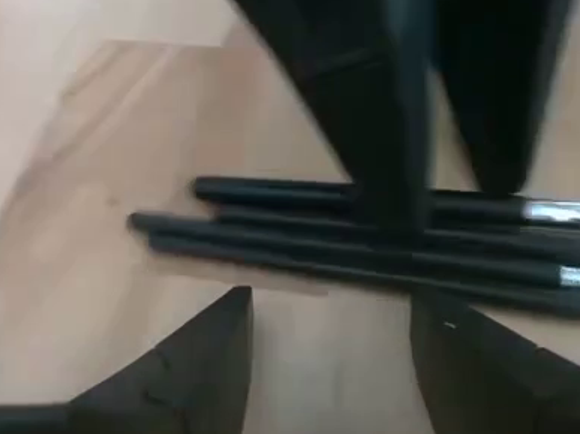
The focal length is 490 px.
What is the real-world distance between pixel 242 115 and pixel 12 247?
6.6 cm

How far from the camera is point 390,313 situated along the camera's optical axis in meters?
0.107

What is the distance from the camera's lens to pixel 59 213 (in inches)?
4.79

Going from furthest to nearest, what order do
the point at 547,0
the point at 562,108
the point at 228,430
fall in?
the point at 562,108, the point at 547,0, the point at 228,430

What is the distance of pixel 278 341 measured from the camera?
0.344 ft

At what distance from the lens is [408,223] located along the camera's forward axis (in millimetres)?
103

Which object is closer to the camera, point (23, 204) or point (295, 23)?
point (295, 23)

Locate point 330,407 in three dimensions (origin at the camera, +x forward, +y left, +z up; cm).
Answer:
(9.7, -0.8, -3.9)

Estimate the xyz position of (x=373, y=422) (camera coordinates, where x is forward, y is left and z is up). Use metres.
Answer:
(0.095, -0.017, -0.041)

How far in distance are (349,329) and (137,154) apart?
7.1 centimetres

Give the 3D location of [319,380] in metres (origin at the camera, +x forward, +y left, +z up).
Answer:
(0.100, -0.006, -0.034)

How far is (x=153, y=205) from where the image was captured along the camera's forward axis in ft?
0.395

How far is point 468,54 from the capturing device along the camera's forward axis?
0.375ft

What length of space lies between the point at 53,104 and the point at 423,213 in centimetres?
10.7

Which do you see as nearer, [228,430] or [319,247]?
[228,430]

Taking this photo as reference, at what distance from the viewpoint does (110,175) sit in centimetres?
12.5

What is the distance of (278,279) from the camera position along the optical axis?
0.367 feet

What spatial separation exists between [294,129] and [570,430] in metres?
0.092

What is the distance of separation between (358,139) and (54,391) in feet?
0.269

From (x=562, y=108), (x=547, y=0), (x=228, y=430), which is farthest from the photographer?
(x=562, y=108)

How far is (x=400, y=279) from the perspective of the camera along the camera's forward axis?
0.356 ft

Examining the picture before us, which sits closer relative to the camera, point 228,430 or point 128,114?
point 228,430

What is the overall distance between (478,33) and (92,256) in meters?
0.104
